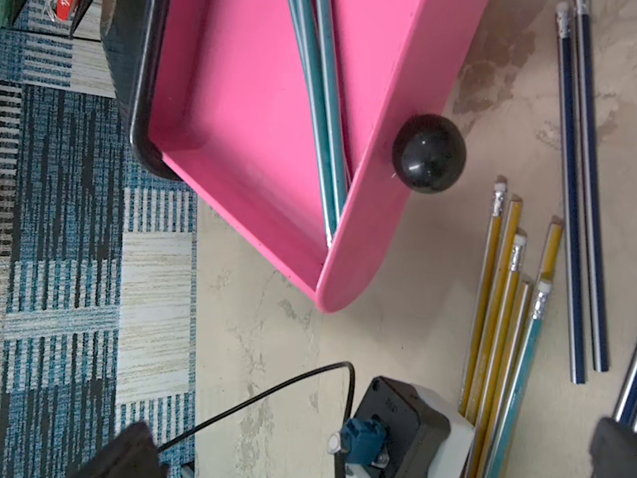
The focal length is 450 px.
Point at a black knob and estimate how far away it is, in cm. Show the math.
Position in the image: (429, 153)
Opposite edges: (392, 154), (465, 154)
Size in the image = 465 - 392 = 73 px
Real size ≈ 3.0 cm
Distance = focal length · real size / size in the image = 450 · 3.0 / 73 = 18.5 cm
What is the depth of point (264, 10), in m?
0.265
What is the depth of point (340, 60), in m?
0.235
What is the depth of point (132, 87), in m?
0.261
